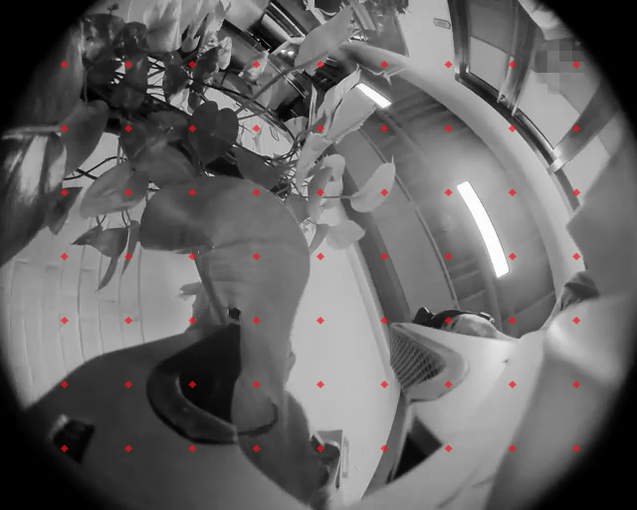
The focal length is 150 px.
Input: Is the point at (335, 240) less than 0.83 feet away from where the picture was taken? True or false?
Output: False
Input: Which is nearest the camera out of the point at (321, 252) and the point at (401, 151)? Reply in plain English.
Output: The point at (321, 252) is in front.
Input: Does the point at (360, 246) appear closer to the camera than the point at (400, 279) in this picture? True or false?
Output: False
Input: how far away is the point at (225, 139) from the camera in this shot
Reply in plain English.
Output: About 0.7 feet from the camera.
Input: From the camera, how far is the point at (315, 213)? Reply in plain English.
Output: 0.9 feet.
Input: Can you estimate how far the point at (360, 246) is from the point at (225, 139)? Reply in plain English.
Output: approx 7.4 feet
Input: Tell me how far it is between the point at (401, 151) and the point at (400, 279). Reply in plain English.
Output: Best guess: 7.0 feet.
